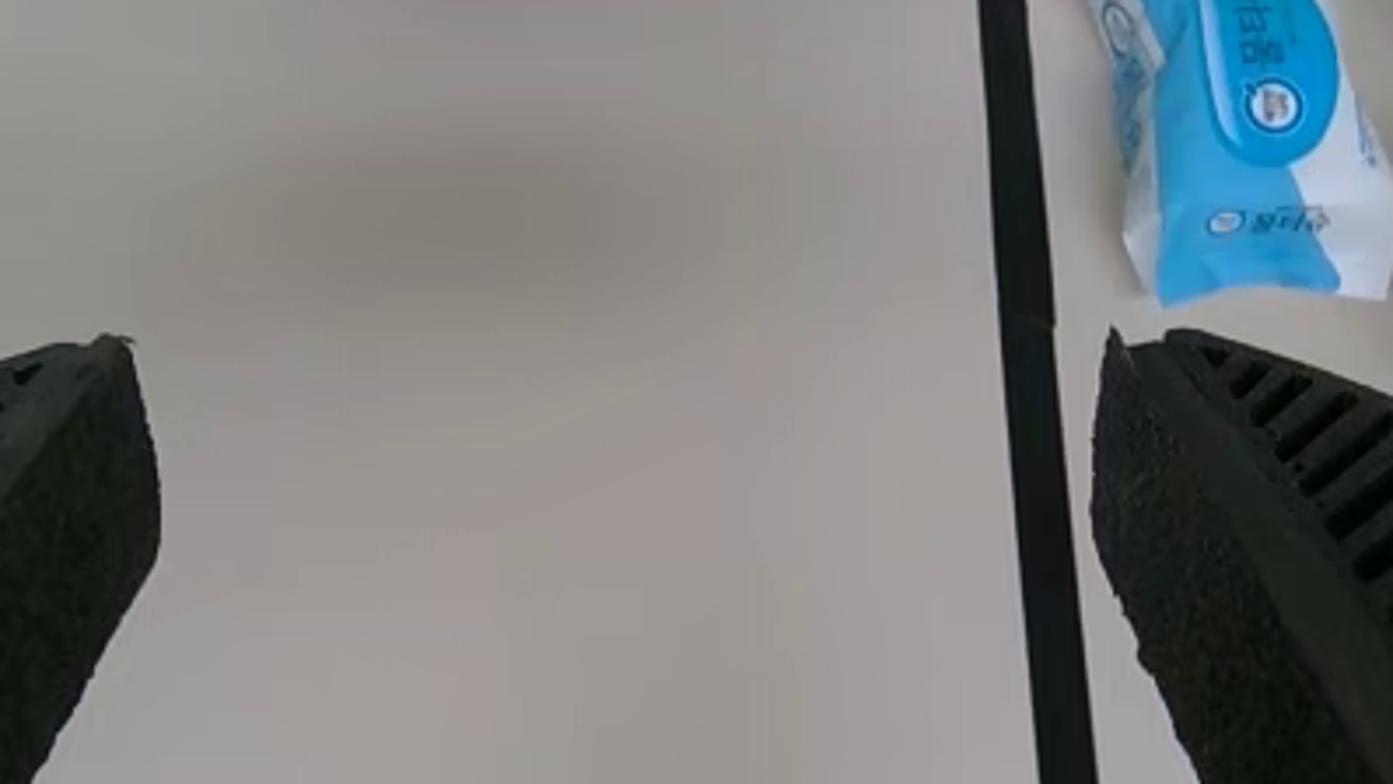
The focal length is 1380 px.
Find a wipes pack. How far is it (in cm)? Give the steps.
Pixel: (1261, 183)
Edges: (1119, 123), (1352, 91)
Size in the image = sqrt((1352 - 1119)^2 + (123 - 91)^2) = 235 px
Actual size: about 7.5 cm
Depth = focal length * actual size / size in the image = 1380 * 7.5 / 235 = 44.0 cm
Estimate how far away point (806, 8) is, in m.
0.526
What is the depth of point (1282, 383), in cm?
10.1
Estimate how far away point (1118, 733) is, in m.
0.417
